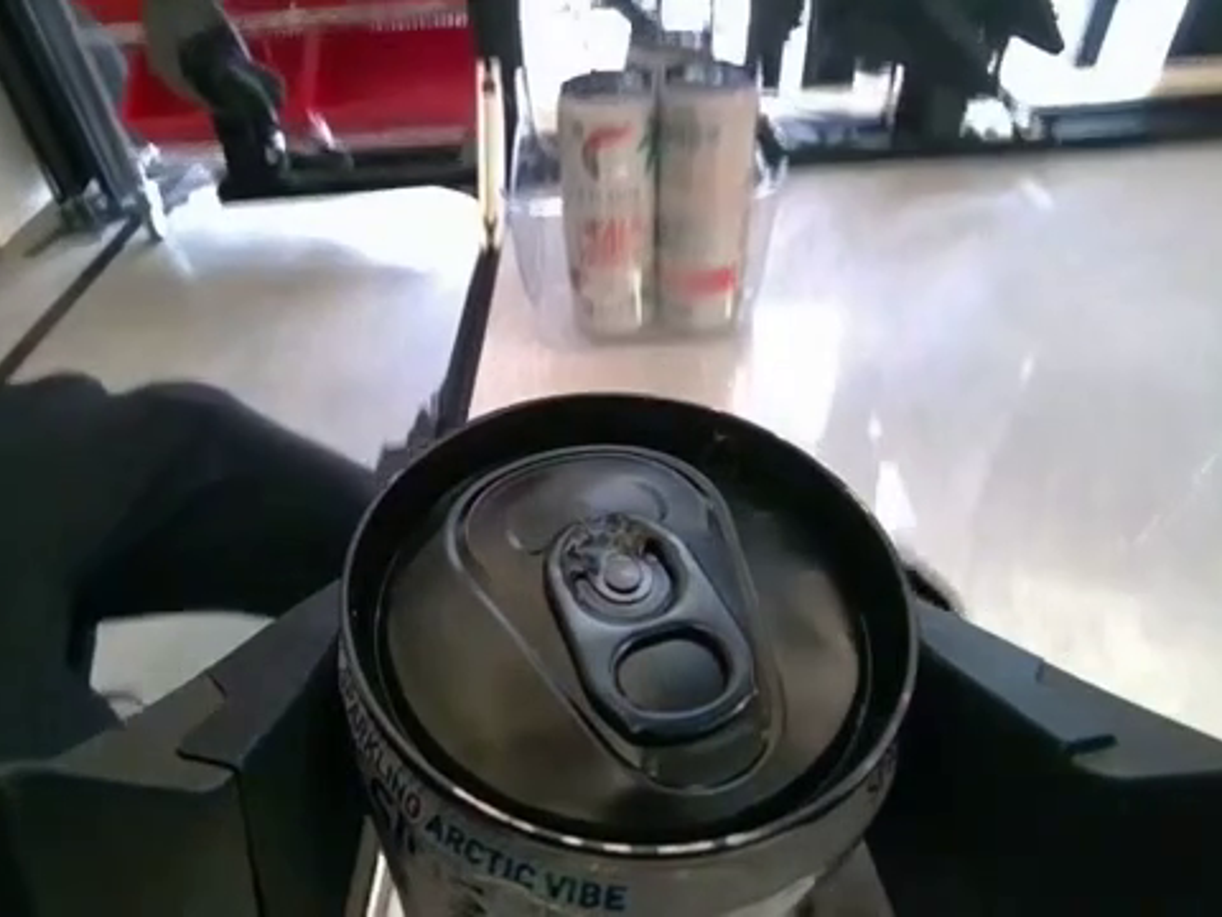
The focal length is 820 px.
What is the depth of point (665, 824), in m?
0.069
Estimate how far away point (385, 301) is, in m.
2.065
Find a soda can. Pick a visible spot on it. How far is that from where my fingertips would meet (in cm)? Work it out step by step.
Where the fingertips would meet: pixel (603, 599), depth ~ 10.9 cm
Soda can: pixel (607, 100), depth ~ 44.4 cm
Forward = object depth - fingertip depth = 44.4 - 10.9 = 33.5 cm
Right of the fingertips ~ 3.5 cm
Down from the fingertips ~ -21.3 cm
Total distance = sqrt(forward**2 + right**2 + down**2) = sqrt(33.5**2 + 3.5**2 + (-21.3)**2) = 39.9 cm
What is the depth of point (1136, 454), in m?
0.437
